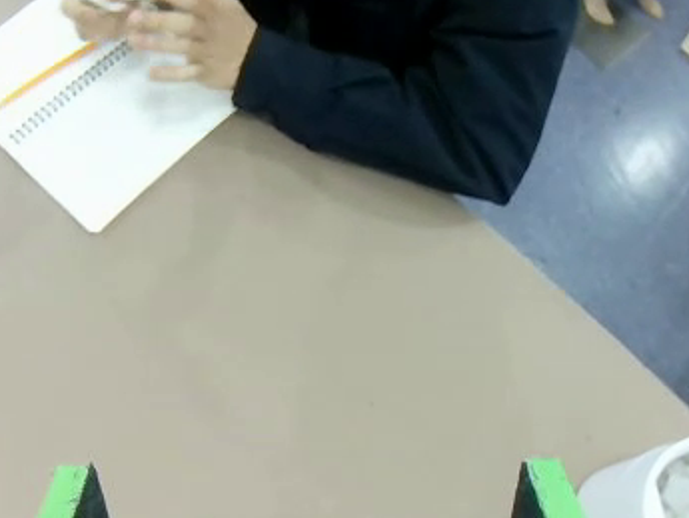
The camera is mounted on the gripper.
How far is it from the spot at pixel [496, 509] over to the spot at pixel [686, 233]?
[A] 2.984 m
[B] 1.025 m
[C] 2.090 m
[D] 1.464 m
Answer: [D]
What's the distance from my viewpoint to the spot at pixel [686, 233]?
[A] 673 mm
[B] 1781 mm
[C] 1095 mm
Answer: [B]
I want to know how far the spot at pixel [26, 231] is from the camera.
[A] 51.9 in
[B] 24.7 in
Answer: [B]
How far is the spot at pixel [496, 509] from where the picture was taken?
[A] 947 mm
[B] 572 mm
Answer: [B]
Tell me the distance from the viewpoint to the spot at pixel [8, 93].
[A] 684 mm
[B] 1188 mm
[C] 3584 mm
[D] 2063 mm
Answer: [A]
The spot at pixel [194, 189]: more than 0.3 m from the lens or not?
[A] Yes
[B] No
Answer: [A]
